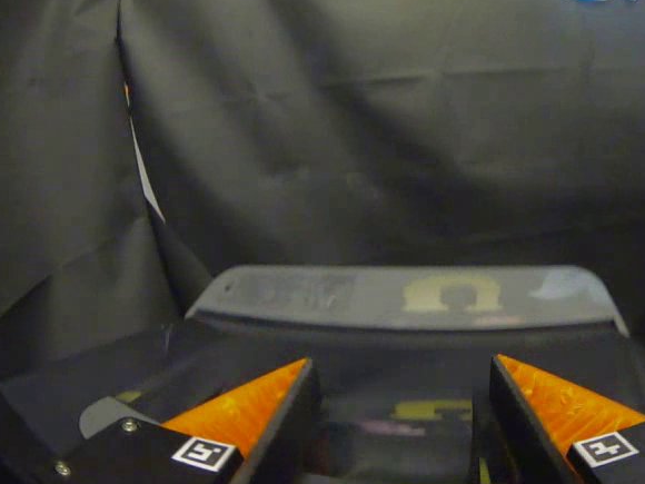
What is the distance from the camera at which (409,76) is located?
22.05 inches

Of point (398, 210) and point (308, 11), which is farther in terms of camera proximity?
point (398, 210)

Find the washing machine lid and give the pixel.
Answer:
[406, 296]

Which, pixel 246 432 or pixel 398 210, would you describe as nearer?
pixel 246 432

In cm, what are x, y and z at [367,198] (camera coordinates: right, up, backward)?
(8.4, 9.4, -68.1)

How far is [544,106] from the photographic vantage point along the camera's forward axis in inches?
20.82

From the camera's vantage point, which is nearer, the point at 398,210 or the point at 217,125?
the point at 217,125

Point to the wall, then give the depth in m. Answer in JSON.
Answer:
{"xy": [412, 110], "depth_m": 0.587}

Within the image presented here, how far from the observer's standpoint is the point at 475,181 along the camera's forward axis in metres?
0.624

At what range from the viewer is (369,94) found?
0.585 metres

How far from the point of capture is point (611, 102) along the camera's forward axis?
482 millimetres

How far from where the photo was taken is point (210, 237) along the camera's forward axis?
2.358 ft

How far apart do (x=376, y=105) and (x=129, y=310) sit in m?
0.632

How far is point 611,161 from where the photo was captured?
0.535m

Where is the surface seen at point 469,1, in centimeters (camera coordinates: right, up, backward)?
(23.5, 49.4, -47.5)

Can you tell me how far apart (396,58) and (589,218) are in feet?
1.762

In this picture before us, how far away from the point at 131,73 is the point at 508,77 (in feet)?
2.274

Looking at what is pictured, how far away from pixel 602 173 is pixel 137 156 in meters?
0.919

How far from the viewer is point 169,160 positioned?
2.070 ft
